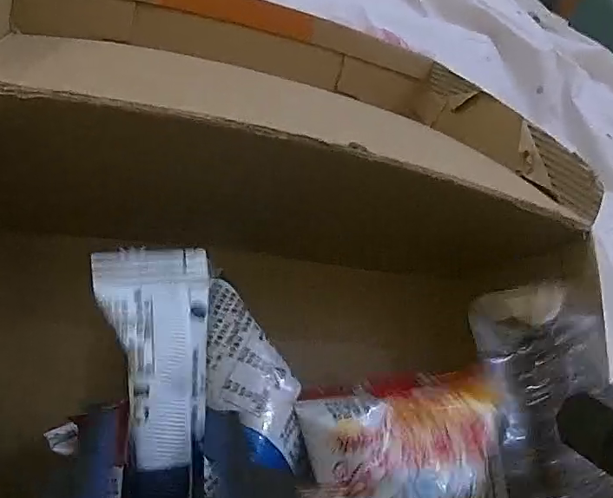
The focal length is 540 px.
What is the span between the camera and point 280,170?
177mm

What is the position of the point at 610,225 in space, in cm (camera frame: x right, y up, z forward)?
(38.6, 3.6, 59.1)

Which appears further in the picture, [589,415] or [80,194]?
[80,194]

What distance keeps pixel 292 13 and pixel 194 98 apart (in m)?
0.194

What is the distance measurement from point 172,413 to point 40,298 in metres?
0.121

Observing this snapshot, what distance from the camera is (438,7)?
70.1 cm

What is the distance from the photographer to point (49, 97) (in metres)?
0.125

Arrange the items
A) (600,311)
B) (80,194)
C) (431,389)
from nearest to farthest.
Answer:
(80,194) → (431,389) → (600,311)

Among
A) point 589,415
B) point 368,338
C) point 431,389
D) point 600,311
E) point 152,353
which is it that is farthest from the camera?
point 368,338

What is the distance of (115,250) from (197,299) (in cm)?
11.5

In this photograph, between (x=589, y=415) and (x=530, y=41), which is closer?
(x=589, y=415)

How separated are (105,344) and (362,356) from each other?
0.131 m

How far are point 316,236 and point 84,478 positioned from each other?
0.171 m

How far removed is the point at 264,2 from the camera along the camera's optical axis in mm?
308

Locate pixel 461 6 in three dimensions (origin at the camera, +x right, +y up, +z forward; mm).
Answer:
(243, 346, 702)

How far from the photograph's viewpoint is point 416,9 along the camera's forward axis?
0.689 m

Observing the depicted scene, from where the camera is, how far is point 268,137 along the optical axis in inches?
6.22

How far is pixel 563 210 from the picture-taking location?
0.242 meters

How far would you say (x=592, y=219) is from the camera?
0.253 meters

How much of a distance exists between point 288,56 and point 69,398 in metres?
0.245

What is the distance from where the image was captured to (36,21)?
0.833 ft

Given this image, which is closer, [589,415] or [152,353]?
[152,353]

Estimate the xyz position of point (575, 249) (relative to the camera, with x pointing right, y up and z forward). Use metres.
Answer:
(0.142, 0.002, 0.255)
